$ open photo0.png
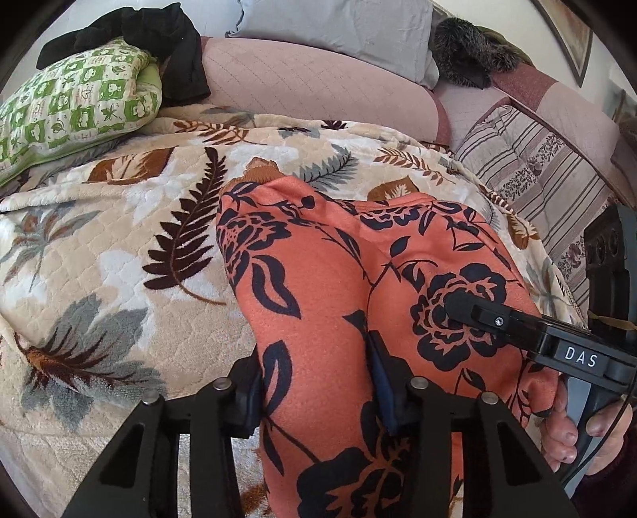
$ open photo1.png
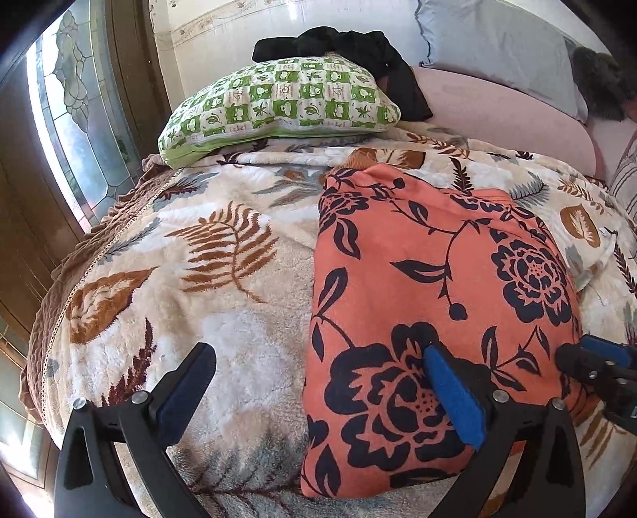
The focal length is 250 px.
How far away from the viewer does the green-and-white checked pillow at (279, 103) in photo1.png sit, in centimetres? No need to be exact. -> From the lens, the green-and-white checked pillow at (279, 103) in photo1.png is about 38cm away.
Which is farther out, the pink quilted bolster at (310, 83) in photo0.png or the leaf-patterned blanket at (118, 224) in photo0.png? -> Ranking the pink quilted bolster at (310, 83) in photo0.png and the leaf-patterned blanket at (118, 224) in photo0.png by depth, the farther comes out as the pink quilted bolster.
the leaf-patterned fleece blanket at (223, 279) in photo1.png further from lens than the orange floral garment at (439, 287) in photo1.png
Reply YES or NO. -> YES.
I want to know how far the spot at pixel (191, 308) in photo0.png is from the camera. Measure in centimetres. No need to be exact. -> The z-distance from the camera to the spot at pixel (191, 308) in photo0.png is 16cm.
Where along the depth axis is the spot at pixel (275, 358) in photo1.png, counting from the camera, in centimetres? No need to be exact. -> The distance from the camera to the spot at pixel (275, 358) in photo1.png is 15cm.
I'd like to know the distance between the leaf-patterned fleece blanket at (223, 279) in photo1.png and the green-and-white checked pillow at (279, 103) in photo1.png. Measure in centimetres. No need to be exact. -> The distance from the leaf-patterned fleece blanket at (223, 279) in photo1.png to the green-and-white checked pillow at (279, 103) in photo1.png is 35cm.
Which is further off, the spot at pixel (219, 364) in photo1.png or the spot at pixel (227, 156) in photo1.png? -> Given the spot at pixel (219, 364) in photo1.png and the spot at pixel (227, 156) in photo1.png, the farther one from the lens is the spot at pixel (227, 156) in photo1.png.
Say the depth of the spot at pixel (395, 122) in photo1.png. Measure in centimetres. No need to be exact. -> The estimated depth of the spot at pixel (395, 122) in photo1.png from the camera is 41cm.
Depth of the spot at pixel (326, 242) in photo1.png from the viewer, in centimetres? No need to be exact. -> From where the picture was taken, the spot at pixel (326, 242) in photo1.png is about 15cm away.
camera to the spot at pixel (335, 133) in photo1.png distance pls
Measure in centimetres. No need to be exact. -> The range from the camera to the spot at pixel (335, 133) in photo1.png is 44cm.
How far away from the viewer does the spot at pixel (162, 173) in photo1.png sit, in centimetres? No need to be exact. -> From the lens, the spot at pixel (162, 173) in photo1.png is about 49cm away.
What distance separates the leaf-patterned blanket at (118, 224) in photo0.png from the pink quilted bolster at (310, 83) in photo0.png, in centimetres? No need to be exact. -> The segment joining the leaf-patterned blanket at (118, 224) in photo0.png and the pink quilted bolster at (310, 83) in photo0.png has a length of 45cm.
